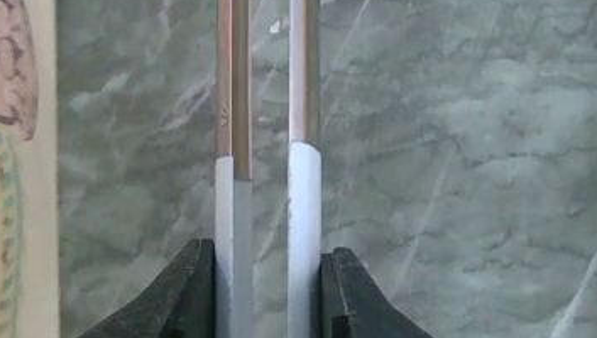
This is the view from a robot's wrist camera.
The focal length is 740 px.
(1) Pixel (567,32) — depth, in mm? Number only.
Solution: 183
(2) Check which of pixel (166,190) and pixel (159,325) is farther from the camera.
Solution: pixel (166,190)
(3) From this vantage point, how far off is pixel (335,114), in mm? Number only.
Solution: 190
(4) Need depth of pixel (384,283) from the camera. I need it in mm. Number only.
Solution: 184
(5) please estimate depth for pixel (564,195)
I need it in mm. Number only.
Solution: 180
(6) Depth estimate for pixel (491,310), please. I need it in mm. Number only.
Solution: 180
(7) Please give distance of pixel (166,190) from pixel (564,195). I need it in mm. Number only.
Solution: 101
